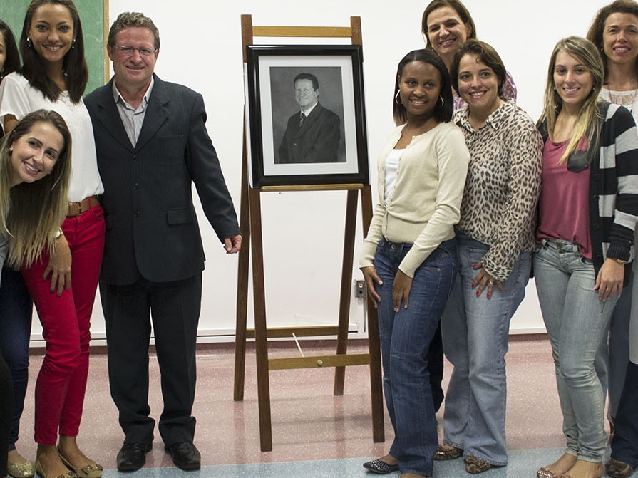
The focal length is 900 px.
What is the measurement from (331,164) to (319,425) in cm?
106

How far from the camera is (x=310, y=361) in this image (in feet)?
11.0

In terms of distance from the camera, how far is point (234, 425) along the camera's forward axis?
358 cm

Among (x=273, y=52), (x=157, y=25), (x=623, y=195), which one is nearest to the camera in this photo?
(x=623, y=195)

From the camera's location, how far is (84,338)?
2.95m

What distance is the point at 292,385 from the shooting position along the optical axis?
416 centimetres

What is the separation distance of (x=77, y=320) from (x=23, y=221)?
0.44m

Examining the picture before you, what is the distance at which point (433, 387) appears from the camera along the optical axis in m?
3.45

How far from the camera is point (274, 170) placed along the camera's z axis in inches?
128

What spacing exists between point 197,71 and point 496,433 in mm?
2499

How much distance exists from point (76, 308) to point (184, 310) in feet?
1.21

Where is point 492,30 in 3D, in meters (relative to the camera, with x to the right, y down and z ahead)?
(0.93, -1.12, 4.87)

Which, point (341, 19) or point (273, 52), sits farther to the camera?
point (341, 19)

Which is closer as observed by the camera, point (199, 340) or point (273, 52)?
point (273, 52)

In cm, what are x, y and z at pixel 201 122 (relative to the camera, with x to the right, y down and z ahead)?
(-41, -40, 311)

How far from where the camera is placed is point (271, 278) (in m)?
4.79

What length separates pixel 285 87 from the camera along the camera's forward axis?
10.7ft

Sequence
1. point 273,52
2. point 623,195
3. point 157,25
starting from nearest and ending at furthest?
1. point 623,195
2. point 273,52
3. point 157,25

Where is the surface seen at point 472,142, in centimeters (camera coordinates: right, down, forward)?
(50, -31, 294)

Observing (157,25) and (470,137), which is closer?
(470,137)

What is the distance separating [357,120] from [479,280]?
2.59 feet

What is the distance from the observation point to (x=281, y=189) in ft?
10.7

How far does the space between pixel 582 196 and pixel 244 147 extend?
1.32 m
